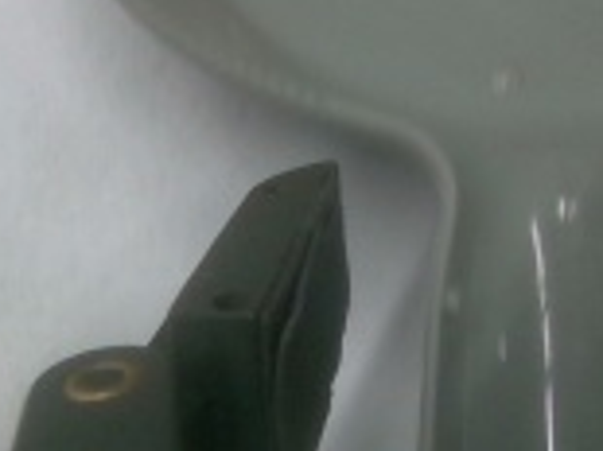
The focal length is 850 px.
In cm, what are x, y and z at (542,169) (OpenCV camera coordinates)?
(4.1, -0.9, 13.8)

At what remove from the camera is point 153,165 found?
0.154 meters

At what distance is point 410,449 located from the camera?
0.389 ft

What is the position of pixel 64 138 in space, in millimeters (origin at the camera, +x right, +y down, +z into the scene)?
(-41, -16, 158)

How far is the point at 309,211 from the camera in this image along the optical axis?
0.087m

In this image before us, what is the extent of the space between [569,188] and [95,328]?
0.079 meters

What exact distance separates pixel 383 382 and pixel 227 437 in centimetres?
5.0

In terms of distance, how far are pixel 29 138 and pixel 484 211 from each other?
81mm

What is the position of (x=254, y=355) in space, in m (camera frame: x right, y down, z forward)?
(-0.003, 0.011, 0.071)

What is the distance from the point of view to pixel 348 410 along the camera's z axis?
0.128 metres

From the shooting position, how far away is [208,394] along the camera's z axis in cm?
7.3

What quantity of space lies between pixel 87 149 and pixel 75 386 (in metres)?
0.092

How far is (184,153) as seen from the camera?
0.150 m

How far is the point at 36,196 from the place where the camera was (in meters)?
0.153

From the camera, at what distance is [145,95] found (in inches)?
6.24

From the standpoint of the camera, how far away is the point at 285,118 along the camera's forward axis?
0.153 meters
